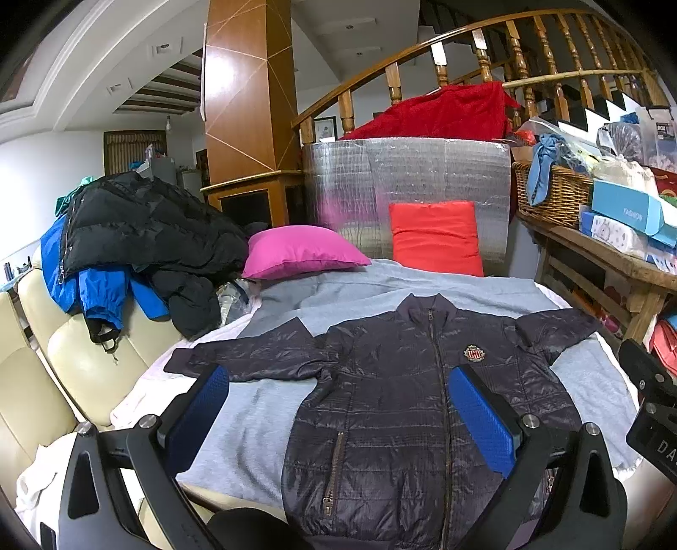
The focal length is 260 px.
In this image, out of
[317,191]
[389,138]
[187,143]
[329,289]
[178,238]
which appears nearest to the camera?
[178,238]

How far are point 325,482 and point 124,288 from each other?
0.609 m

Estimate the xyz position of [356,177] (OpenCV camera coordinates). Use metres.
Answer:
(0.091, -0.528, 1.138)

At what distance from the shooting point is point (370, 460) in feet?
1.013

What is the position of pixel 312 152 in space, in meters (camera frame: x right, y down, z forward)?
(-0.113, -0.651, 1.105)

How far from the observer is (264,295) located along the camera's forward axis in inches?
33.46

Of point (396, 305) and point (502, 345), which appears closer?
point (502, 345)

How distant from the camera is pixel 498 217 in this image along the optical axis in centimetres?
101.4

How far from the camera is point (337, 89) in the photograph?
1.003 metres

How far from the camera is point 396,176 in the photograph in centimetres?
109.5

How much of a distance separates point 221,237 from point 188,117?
511.3cm

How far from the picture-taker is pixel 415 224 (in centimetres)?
108.1

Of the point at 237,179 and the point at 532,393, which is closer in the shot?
the point at 532,393

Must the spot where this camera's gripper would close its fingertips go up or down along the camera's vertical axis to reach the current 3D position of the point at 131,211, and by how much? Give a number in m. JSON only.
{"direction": "up", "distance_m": 0.241}

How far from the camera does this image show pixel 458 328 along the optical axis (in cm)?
57.4

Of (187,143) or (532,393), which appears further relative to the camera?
(187,143)

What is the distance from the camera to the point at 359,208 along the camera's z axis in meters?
1.211

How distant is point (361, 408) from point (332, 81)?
461.1 centimetres

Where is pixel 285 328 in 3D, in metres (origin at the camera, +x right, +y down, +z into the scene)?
(-0.121, 0.093, 0.597)

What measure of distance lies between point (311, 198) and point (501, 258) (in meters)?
0.997

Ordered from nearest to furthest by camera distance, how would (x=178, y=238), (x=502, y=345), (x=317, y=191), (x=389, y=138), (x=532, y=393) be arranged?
(x=532, y=393) < (x=502, y=345) < (x=178, y=238) < (x=389, y=138) < (x=317, y=191)

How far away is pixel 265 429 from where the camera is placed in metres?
0.390

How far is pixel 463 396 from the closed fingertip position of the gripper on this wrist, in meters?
0.066

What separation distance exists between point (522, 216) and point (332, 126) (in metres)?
4.241

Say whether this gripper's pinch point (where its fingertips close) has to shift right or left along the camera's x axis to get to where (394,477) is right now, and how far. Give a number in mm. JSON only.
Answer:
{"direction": "right", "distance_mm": 79}

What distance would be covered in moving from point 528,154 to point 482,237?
0.504 m

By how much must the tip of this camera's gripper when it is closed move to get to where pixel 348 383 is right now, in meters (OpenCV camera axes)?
(0.021, 0.141, 0.326)
